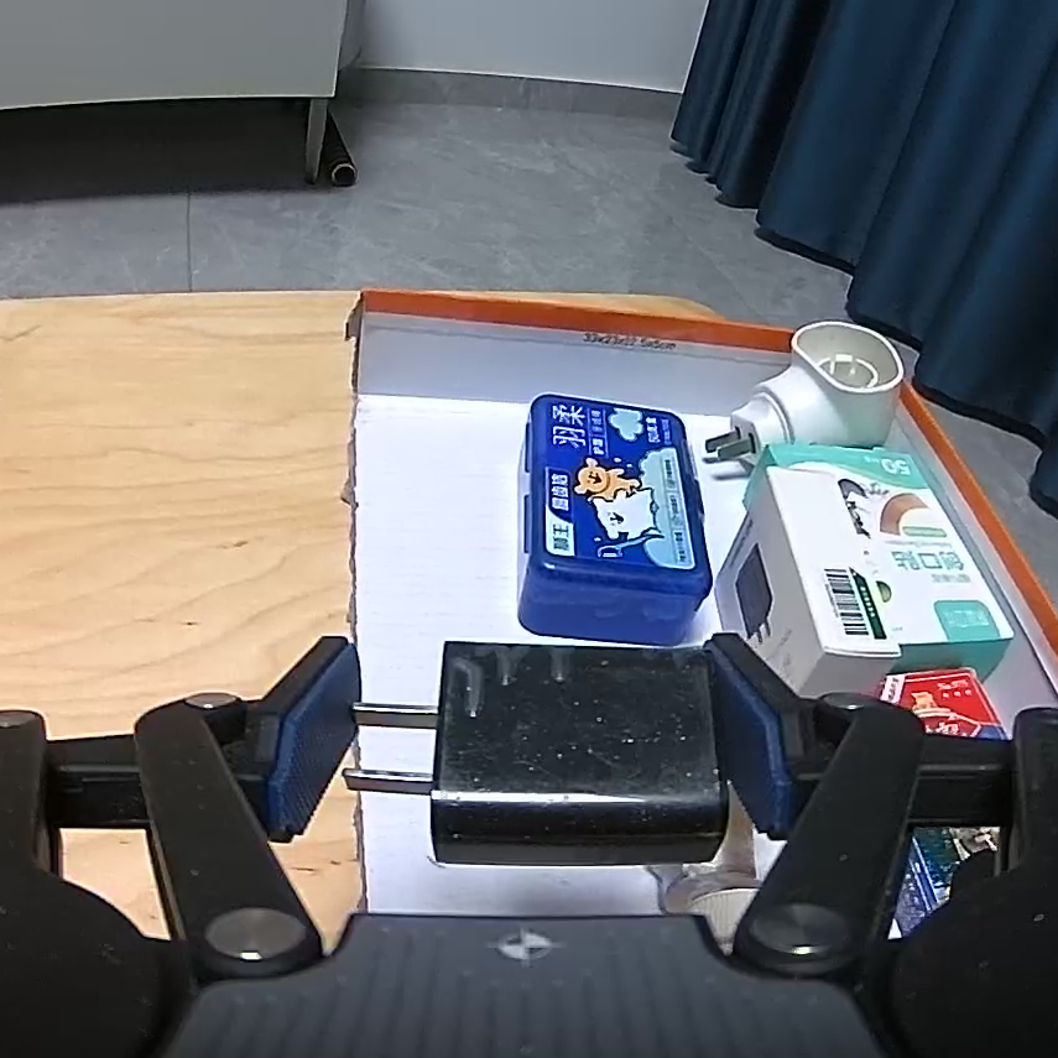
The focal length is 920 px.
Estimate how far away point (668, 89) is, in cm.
180.3
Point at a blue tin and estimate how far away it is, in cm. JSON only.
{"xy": [613, 537], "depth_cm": 28.8}
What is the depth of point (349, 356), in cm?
39.1
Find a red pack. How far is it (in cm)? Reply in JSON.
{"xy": [950, 698], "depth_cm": 27.7}
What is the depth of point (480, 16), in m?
1.602
